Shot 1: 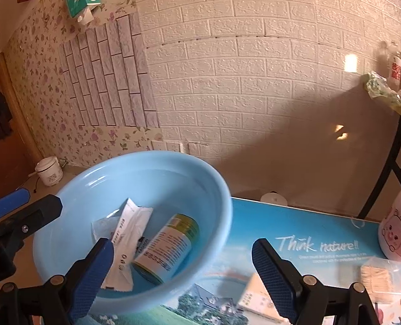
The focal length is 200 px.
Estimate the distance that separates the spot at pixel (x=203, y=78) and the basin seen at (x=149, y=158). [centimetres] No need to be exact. Straight line: 55 cm.
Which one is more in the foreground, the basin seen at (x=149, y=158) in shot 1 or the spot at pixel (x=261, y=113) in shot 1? That would be the basin seen at (x=149, y=158) in shot 1.
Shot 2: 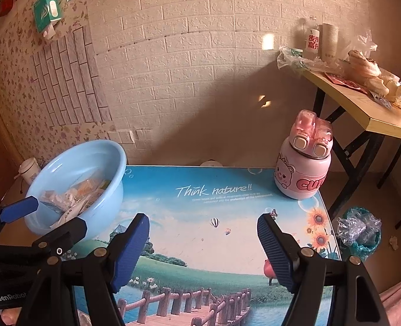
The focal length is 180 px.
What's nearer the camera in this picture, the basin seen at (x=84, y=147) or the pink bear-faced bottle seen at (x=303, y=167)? The pink bear-faced bottle is the nearer one.
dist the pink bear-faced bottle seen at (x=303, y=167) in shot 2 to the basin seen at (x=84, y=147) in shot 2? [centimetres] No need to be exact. Straight line: 47 cm.
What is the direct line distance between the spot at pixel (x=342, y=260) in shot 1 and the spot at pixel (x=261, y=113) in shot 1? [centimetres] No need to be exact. My estimate is 62 cm.
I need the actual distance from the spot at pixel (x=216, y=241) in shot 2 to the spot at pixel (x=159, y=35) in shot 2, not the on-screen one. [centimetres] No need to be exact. 80 cm
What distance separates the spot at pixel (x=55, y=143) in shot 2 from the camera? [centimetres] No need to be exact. About 113 cm.
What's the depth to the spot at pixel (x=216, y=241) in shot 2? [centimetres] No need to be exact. About 27 cm.
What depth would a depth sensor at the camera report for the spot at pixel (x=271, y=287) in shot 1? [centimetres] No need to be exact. The depth is 8 cm.
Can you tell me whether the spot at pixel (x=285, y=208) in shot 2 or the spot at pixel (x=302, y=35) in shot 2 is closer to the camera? The spot at pixel (x=285, y=208) in shot 2 sits closer.
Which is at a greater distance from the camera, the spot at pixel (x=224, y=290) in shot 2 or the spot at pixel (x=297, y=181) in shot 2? I think the spot at pixel (x=297, y=181) in shot 2.
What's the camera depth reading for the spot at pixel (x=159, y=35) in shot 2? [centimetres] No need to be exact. Roughly 63 cm from the viewpoint.
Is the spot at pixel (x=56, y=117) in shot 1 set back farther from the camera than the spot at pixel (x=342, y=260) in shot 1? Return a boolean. True
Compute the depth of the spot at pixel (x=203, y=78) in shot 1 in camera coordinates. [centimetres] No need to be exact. Around 73 cm.
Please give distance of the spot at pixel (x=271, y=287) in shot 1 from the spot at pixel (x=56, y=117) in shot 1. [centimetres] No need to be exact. Looks like 164 cm.
